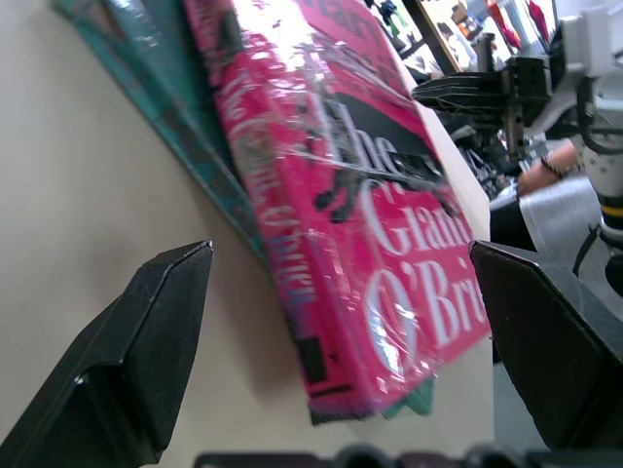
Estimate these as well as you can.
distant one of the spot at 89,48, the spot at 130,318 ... spot at 89,48
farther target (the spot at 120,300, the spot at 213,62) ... spot at 213,62
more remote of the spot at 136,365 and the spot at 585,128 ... spot at 585,128
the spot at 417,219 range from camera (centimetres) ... 19.1
